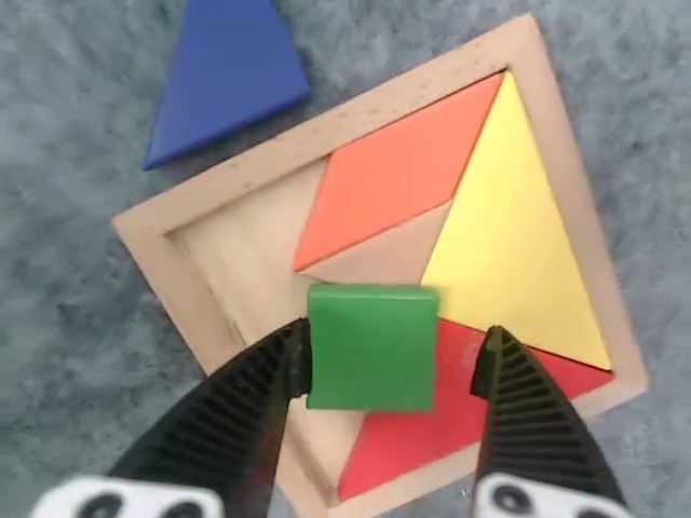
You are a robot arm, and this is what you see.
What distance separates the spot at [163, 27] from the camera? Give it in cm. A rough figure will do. 13 centimeters from the camera.
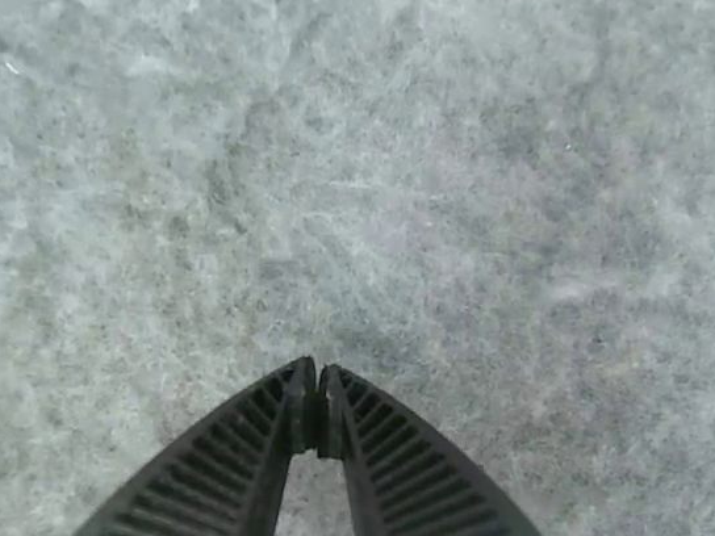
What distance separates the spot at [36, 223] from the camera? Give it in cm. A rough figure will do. 13 centimeters from the camera.
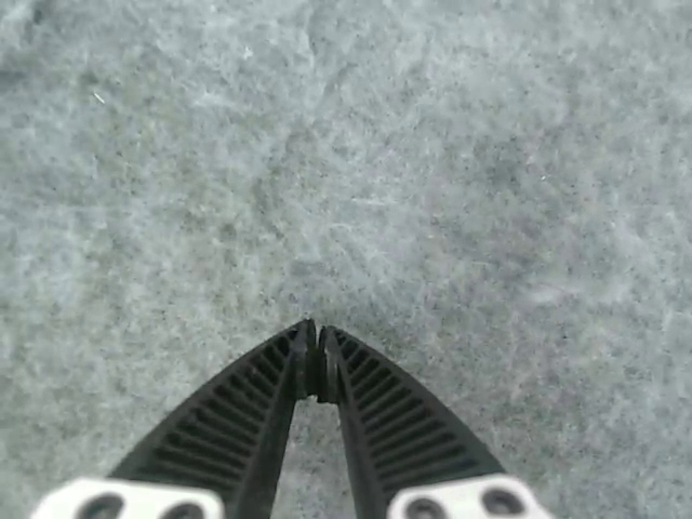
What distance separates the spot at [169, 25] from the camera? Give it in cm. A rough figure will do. 14 centimeters from the camera.
